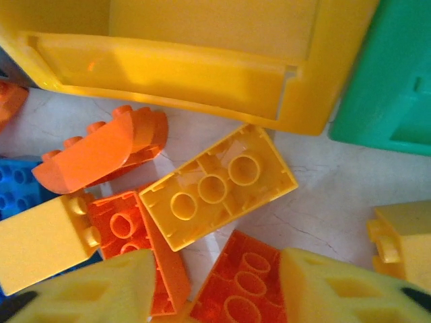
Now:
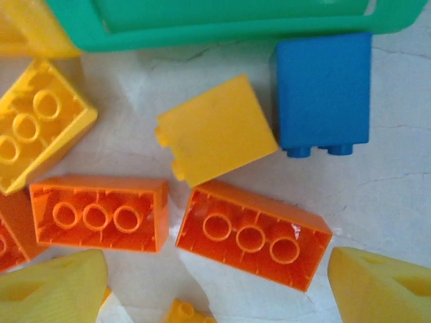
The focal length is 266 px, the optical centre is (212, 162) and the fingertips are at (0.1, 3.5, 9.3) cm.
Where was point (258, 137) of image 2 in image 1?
out of view
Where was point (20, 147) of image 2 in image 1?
[200, 206]
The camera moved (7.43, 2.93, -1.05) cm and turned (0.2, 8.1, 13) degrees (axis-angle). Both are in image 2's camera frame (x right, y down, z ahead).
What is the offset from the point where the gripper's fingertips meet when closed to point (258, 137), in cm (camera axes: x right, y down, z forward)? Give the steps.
In image 1: out of view, so can't triangulate
Depth ≈ 10.0 cm
Right of the camera = (x - centre x) * depth / focal length = (258 - 212) * 10.0 / 266 = 1.7 cm
Down from the camera = (y - centre y) * depth / focal length = (137 - 162) * 10.0 / 266 = -0.9 cm
From the fingertips = (right, down, depth) - fingertips = (1.7, -0.9, 10.0) - (0.1, 3.5, 9.3) = (1.6, -4.4, 0.7) cm
Between the fingers? no
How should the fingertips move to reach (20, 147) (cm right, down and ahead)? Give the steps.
In image 1: (200, 206)
Lens distortion: small
Corrected for the turn = (200, 206) rotated by (-0.2, -8.1, -13) degrees = (173, 213)
Shift in x = 173 - 20 = 153 px
Pixels from centre = 173 - 212 = -39 px
Depth = (focal length * move right - pixels from centre * move ahead) / shift = (266 * 7.43 - (-39) * (-1.05)) / 153 = (1976.38 - 40.95) / 153 = 1935.43 / 153 = 12.6 cm
Right of the camera = (x - centre x) * depth / focal length = (20 - 212) * 12.6 / 266 = -9.1 cm
Down from the camera = (y - centre y) * depth / focal length = (147 - 162) * 12.6 / 266 = -0.7 cm
From the fingertips = (right, down, depth) - fingertips = (-9.1, -0.7, 12.6) - (0.1, 3.5, 9.3) = (-9.2, -4.2, 3.3) cm
Between the fingers? no
